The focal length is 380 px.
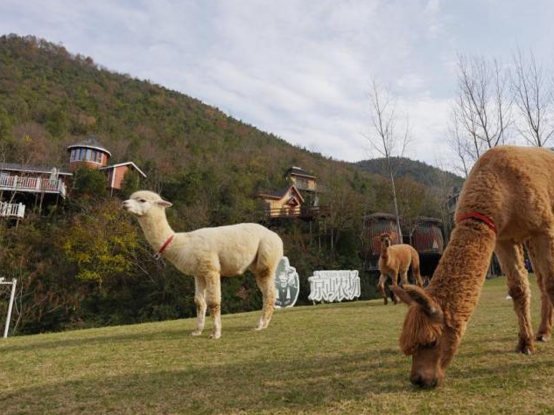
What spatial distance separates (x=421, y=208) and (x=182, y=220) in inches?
1073

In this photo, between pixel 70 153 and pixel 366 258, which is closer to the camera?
pixel 366 258

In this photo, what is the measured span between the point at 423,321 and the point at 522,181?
1630 mm

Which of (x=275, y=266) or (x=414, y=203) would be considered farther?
(x=414, y=203)

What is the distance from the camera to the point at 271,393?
287 centimetres

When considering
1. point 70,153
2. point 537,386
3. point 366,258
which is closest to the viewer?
point 537,386

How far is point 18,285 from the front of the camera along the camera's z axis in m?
22.3

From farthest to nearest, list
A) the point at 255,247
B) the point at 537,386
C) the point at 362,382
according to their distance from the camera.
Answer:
the point at 255,247 > the point at 362,382 > the point at 537,386

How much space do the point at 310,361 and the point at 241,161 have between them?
4794 cm

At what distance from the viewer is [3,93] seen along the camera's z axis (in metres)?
55.7

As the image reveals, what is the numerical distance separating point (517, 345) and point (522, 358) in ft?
1.26

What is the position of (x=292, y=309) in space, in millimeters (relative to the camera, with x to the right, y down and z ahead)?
(630, 3473, 12972)

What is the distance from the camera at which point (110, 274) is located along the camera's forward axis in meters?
24.2

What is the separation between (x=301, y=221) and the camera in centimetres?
3397

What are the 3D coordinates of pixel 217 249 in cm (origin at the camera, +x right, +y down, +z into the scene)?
(-92, 69, 650)

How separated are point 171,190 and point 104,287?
35.3 ft

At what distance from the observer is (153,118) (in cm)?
6718

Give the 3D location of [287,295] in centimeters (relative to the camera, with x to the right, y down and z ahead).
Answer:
(59, 389, 1687)

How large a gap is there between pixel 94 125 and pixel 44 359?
53237mm

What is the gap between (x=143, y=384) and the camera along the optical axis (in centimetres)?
345

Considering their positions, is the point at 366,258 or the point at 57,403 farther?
the point at 366,258

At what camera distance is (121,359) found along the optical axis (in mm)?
4722

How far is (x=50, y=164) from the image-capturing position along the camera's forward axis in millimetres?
36987
